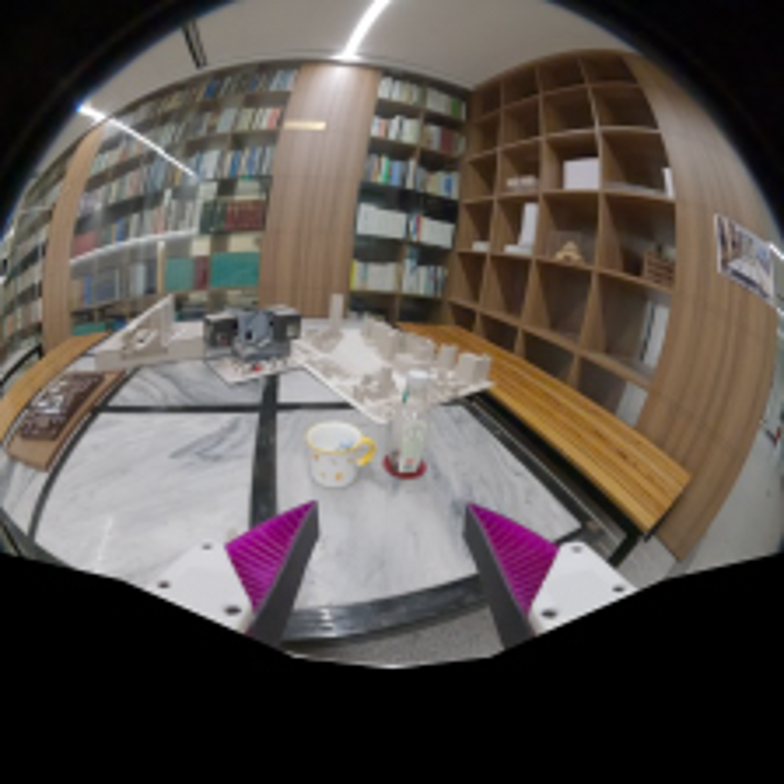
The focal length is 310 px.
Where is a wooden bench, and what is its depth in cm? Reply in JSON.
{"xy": [579, 439], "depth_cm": 97.1}
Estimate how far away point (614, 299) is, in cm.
141.7
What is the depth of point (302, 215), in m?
2.105
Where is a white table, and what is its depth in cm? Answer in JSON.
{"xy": [176, 491], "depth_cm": 43.7}
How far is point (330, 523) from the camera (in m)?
0.458
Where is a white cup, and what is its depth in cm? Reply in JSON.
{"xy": [334, 453], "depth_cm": 49.6}
